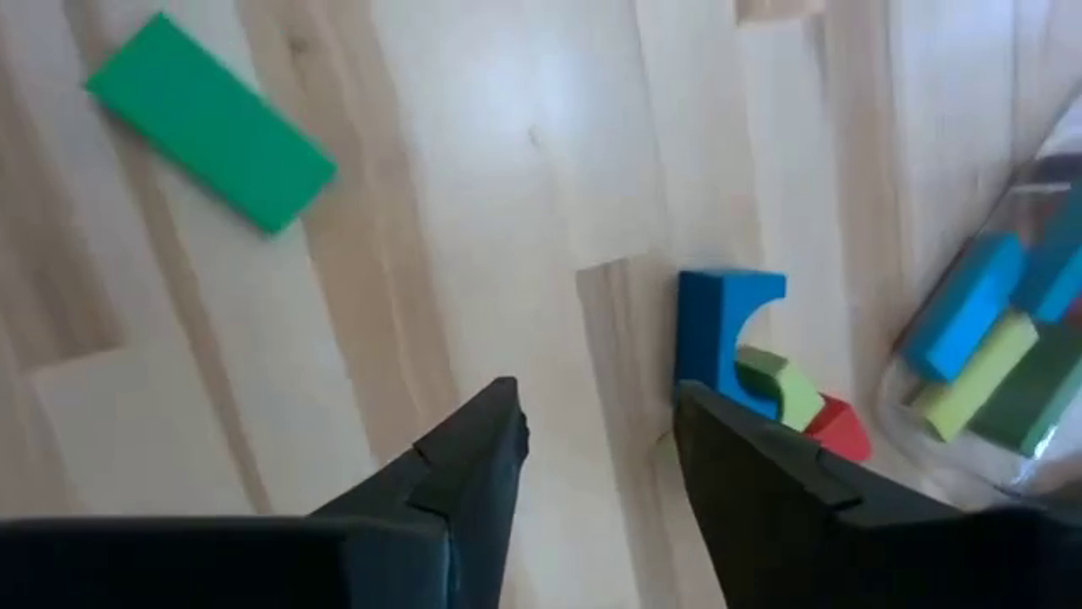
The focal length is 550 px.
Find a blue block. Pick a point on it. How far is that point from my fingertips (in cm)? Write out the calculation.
Where the fingertips would meet: pixel (601, 403), depth ≈ 10.9 cm
Blue block: pixel (971, 301), depth ≈ 26.2 cm
Ahead = object depth - fingertip depth = 26.2 - 10.9 = 15.3 cm
Right of the fingertips ≈ 19.3 cm
Down from the fingertips ≈ -2.2 cm
Straight-line distance = sqrt(ahead^2 + right^2 + down^2) = sqrt(15.3^2 + 19.3^2 + (-2.2)^2) = 24.7 cm
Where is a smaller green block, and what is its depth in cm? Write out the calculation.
Pixel: (771, 379)
Edge pixels: (764, 397), (793, 364)
Size in the image = sqrt((793 - 764)^2 + (397 - 364)^2) = 44 px
Actual size ≈ 1.8 cm
Distance = focal length * actual size / size in the image = 550 * 1.8 / 44 = 22.5 cm
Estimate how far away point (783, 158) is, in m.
0.238
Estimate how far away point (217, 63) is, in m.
0.156
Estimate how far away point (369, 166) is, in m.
0.185
